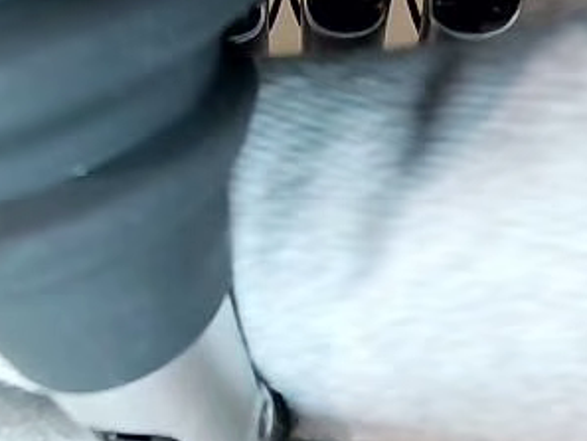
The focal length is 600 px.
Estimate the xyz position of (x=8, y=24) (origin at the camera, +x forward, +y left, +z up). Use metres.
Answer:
(0.041, 0.020, 0.014)

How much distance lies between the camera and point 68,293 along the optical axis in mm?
61

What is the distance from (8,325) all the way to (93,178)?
0.86 inches

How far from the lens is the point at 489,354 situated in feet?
0.308

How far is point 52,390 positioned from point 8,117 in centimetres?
4.7

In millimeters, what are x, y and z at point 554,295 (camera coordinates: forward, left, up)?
(90, -39, -11)

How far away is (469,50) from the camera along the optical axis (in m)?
0.097

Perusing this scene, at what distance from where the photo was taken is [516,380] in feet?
0.308

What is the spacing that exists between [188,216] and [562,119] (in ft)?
0.199

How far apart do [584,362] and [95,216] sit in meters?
0.074

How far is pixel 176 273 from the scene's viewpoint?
0.069 meters

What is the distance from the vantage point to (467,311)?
9.3cm

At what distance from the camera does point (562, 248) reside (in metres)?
0.089

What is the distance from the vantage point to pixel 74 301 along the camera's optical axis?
63mm

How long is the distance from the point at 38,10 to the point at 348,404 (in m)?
0.079

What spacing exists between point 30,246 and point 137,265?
1.2cm

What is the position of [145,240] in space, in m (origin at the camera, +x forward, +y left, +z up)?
(0.060, 0.015, -0.002)

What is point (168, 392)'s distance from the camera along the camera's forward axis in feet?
0.280
